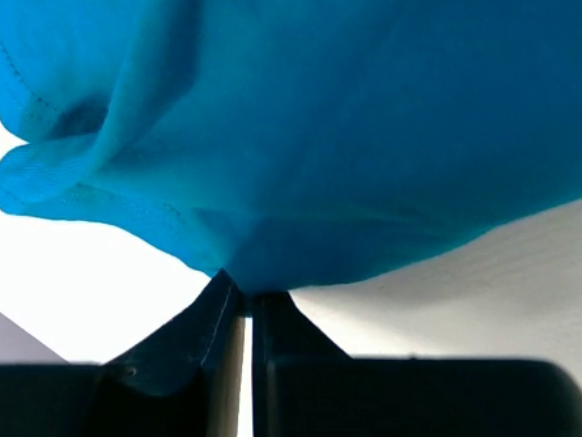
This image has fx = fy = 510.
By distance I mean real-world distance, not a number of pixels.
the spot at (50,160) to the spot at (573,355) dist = 13.0 cm
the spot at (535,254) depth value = 10.1 cm
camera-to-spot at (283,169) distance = 10.3 cm
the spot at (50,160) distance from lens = 12.1 cm
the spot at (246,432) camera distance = 4.9 cm
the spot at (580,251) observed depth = 9.6 cm
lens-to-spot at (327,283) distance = 12.7 cm
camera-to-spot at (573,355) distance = 11.7 cm
